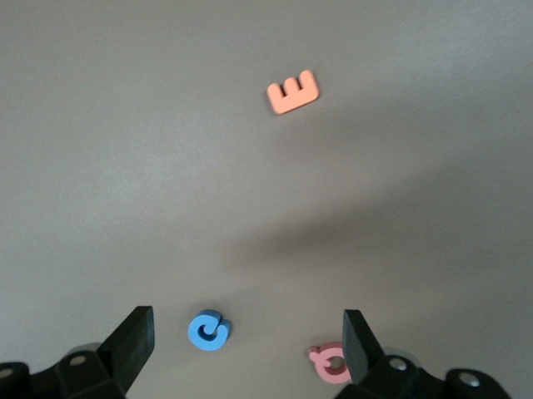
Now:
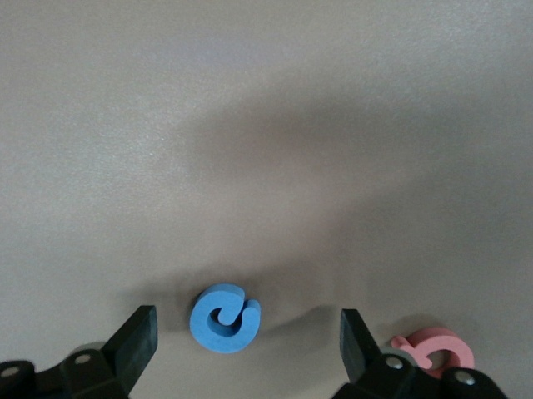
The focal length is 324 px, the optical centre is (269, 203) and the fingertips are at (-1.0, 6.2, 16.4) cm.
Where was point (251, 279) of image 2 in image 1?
[224, 305]
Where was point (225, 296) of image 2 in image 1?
[207, 317]
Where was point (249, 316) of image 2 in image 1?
[221, 330]
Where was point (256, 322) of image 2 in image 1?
[225, 334]
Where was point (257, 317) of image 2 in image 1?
[226, 331]
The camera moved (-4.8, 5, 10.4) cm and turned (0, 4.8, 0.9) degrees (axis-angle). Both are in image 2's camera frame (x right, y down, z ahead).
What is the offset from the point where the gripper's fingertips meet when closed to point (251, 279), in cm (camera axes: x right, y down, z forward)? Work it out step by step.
Same point in image 1: (224, 305)
Lens distortion: small
Corrected for the turn = (224, 305) rotated by (0, -4.8, -0.9) degrees = (198, 307)
Disparity in x = 198 − 251 = -53 px
Pixels from centre = 198 − 269 = -71 px
Depth = (focal length × move right − pixels from centre × move ahead) / disparity = (324 × (-4.8) − (-71) × 10.4) / (-53) = (-1555.2 − (-738.4)) / (-53) = -816.8 / (-53) = 15.4 cm
Right of the camera = (x − centre x) × depth / focal length = (251 − 269) × 15.4 / 324 = -0.9 cm
Down from the camera = (y − centre y) × depth / focal length = (279 − 203) × 15.4 / 324 = 3.6 cm
Offset = (right, down, depth) − fingertips = (-0.9, 3.6, 15.4) − (-1.0, 6.2, 16.4) = (0.1, -2.6, -1.0) cm
If I closed now, would that point be between the fingertips? no
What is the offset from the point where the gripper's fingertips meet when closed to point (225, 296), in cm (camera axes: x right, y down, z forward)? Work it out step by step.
Same point in image 1: (207, 317)
Lens distortion: small
Corrected for the turn = (207, 317) rotated by (0, -4.8, -0.9) degrees = (180, 320)
Disparity in x = 180 − 225 = -45 px
Pixels from centre = 180 − 269 = -89 px
Depth = (focal length × move right − pixels from centre × move ahead) / disparity = (324 × (-4.8) − (-89) × 10.4) / (-45) = (-1555.2 − (-925.6)) / (-45) = -629.6 / (-45) = 14.0 cm
Right of the camera = (x − centre x) × depth / focal length = (225 − 269) × 14.0 / 324 = -1.9 cm
Down from the camera = (y − centre y) × depth / focal length = (296 − 203) × 14.0 / 324 = 4.0 cm
Offset = (right, down, depth) − fingertips = (-1.9, 4.0, 14.0) − (-1.0, 6.2, 16.4) = (-0.9, -2.2, -2.4) cm
If I closed now, would that point be between the fingertips? no
